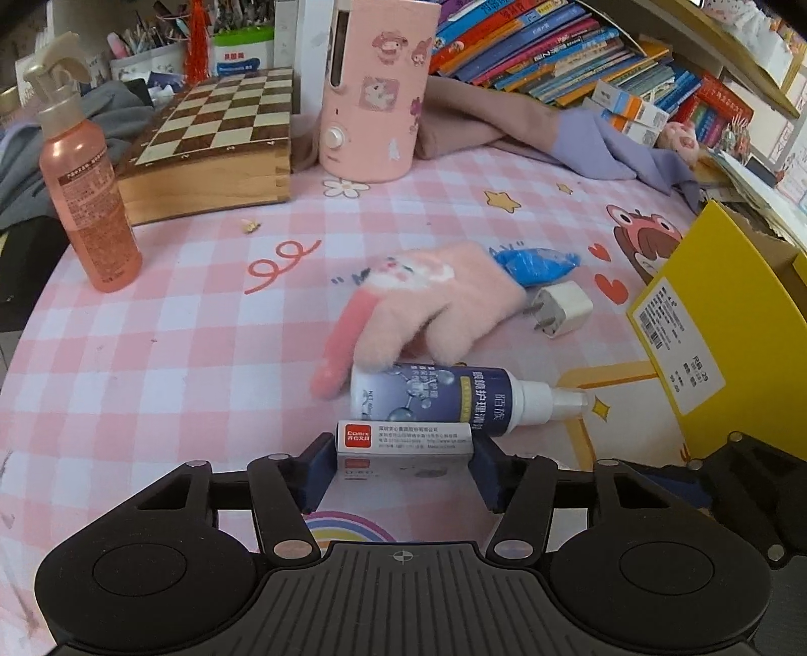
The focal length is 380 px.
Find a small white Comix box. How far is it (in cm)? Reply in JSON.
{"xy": [403, 446], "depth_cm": 13.2}
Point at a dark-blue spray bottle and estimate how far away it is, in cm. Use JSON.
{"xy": [454, 398], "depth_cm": 15.4}
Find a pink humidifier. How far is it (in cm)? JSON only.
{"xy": [376, 91], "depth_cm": 22.8}
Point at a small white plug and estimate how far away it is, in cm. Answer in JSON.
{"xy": [563, 308], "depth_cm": 21.0}
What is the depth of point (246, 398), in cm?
17.2
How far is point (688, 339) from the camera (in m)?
0.197
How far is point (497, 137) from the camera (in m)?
0.372
